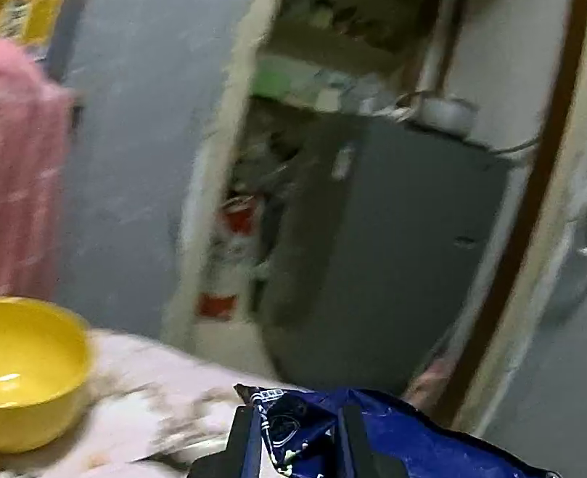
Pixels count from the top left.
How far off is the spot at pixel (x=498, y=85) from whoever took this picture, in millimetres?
1390 millimetres
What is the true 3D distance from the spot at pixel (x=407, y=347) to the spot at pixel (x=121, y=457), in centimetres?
112.6 centimetres
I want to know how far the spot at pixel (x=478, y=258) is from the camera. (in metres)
1.263 metres
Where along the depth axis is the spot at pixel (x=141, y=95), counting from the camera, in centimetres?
63.1 centimetres
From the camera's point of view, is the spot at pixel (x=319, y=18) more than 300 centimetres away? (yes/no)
no
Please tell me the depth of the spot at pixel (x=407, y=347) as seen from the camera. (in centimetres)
127.8 centimetres
